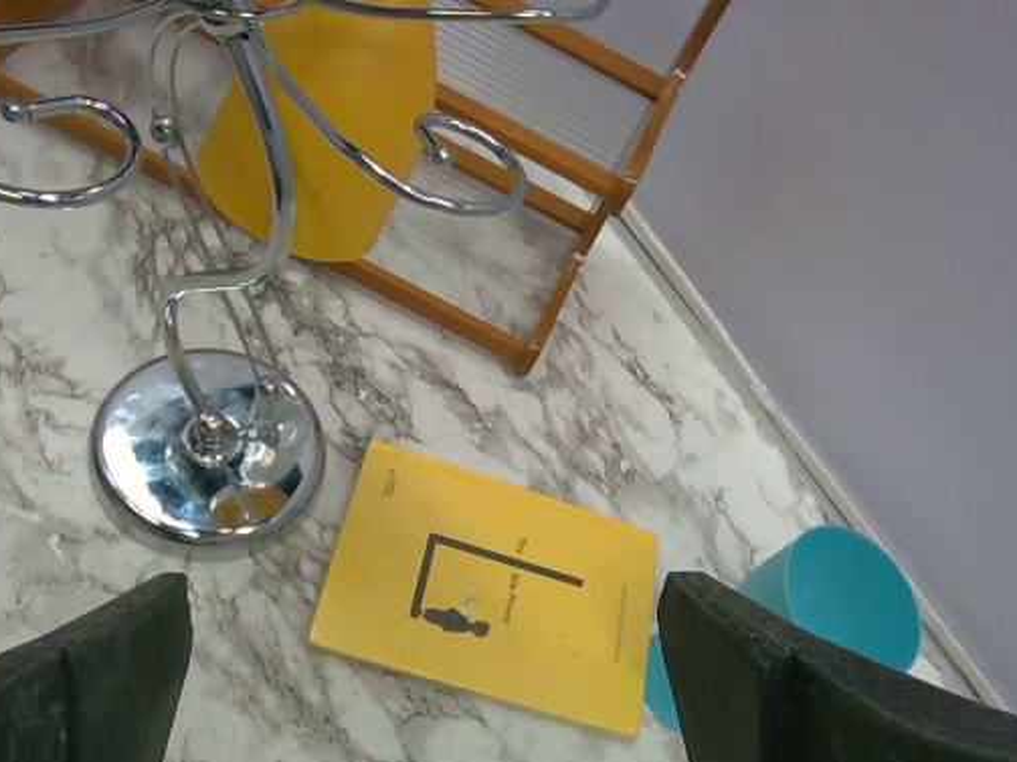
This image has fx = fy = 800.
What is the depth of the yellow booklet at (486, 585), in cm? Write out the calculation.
Actual size ≈ 21.4 cm
Endpoints: (339, 542), (647, 632)
Apparent size = √((647 − 339)² + (632 − 542)²) = 321 px
Depth = focal length × actual size ÷ apparent size = 800 × 21.4 ÷ 321 = 53.3 cm
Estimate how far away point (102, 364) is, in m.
0.526
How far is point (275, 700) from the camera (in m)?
0.462
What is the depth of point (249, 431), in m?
0.514
